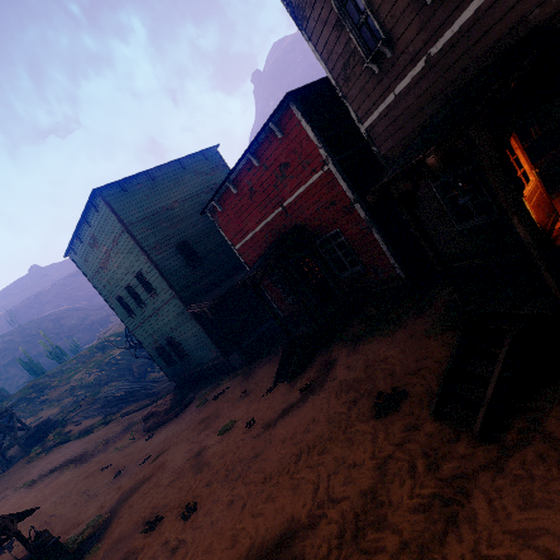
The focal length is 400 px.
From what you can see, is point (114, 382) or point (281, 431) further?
point (114, 382)

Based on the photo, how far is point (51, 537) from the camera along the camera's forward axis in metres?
11.5

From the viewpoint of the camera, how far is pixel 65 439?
1159 inches

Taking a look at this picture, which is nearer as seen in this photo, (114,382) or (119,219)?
(119,219)

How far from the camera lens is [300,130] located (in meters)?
12.1

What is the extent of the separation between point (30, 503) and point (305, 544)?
19.2 metres

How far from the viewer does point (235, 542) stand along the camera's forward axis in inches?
277

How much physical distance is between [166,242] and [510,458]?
19.6 meters

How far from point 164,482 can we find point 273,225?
9.46 m

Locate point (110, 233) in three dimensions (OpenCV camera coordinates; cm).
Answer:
(-858, -225, 2200)

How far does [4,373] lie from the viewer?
229ft

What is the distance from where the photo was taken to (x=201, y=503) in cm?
940

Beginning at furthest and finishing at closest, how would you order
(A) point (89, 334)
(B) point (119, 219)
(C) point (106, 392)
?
(A) point (89, 334)
(C) point (106, 392)
(B) point (119, 219)

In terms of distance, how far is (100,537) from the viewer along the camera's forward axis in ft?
38.9

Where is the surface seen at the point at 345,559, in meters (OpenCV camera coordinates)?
(0.87, 3.72, 5.01)

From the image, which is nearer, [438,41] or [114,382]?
[438,41]

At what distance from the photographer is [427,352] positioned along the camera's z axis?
27.3 ft

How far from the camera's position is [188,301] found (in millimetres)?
21287

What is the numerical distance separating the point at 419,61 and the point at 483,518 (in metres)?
7.36

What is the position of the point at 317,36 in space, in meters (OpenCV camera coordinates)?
(0.91, -5.45, 9.60)

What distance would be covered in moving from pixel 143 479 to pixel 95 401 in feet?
83.5

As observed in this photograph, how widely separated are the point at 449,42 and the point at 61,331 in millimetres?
81010

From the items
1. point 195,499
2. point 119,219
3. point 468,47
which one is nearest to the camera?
point 468,47
